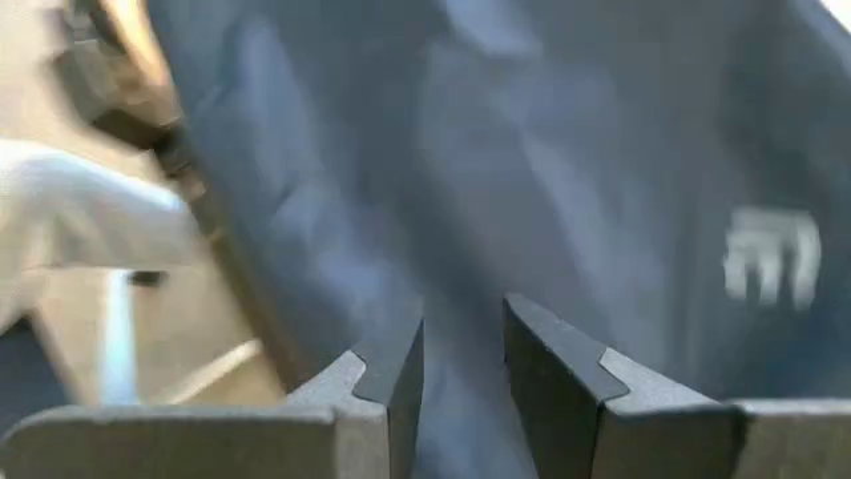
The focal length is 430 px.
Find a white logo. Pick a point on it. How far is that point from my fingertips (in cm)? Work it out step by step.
Where the fingertips would meet: pixel (467, 315), depth ≈ 10.9 cm
White logo: pixel (773, 233), depth ≈ 22.2 cm
Forward = object depth - fingertip depth = 22.2 - 10.9 = 11.3 cm
Right of the fingertips ≈ 17.0 cm
Down from the fingertips ≈ -2.3 cm
Distance = sqrt(forward^2 + right^2 + down^2) = sqrt(11.3^2 + 17.0^2 + (-2.3)^2) = 20.5 cm
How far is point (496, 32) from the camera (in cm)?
24.4
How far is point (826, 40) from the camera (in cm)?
22.0
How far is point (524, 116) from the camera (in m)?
0.24
